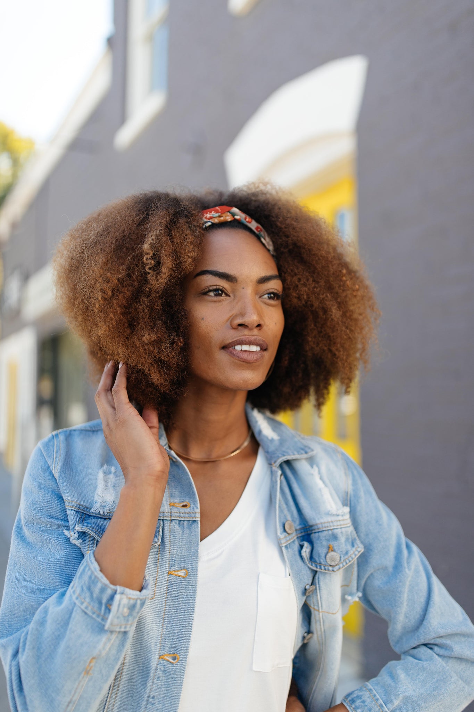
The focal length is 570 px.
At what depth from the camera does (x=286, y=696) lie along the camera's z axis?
1592 millimetres

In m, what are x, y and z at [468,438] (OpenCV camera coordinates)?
(1.06, 0.38, 2.61)

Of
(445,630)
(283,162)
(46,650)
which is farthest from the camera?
(283,162)

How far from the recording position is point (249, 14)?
4.39 meters

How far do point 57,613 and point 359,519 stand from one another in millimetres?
914

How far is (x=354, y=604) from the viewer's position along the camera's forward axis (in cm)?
358

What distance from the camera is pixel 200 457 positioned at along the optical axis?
5.98 ft

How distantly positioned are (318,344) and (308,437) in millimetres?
355

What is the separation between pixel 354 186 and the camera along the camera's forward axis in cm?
351

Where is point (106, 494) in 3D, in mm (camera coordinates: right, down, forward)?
(-351, 372, 1539)

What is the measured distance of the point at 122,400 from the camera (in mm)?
1600

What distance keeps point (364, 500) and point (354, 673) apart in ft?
6.76

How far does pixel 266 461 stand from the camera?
1828 millimetres

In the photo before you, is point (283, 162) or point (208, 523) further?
point (283, 162)

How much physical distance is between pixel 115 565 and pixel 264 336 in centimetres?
77

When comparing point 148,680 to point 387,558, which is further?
point 387,558

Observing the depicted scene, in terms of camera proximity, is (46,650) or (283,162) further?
(283,162)

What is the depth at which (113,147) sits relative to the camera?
7285mm

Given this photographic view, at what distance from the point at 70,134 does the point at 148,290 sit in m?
8.26

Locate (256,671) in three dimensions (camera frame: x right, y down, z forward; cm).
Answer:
(5, 82, 149)

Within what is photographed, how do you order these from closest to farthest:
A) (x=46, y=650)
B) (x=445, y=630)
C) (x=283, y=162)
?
(x=46, y=650)
(x=445, y=630)
(x=283, y=162)

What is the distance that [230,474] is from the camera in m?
1.79

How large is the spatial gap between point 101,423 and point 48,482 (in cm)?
26
